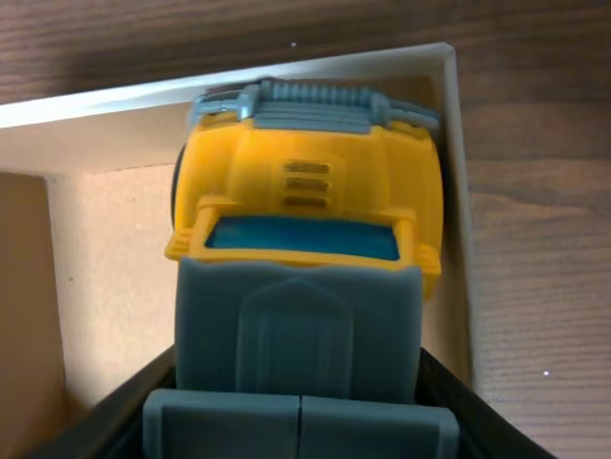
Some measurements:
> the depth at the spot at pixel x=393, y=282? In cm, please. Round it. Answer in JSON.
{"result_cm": 7}
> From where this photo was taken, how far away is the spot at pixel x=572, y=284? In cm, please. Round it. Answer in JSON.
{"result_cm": 19}
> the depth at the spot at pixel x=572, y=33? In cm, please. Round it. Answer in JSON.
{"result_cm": 18}
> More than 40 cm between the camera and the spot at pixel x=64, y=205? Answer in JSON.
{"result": false}
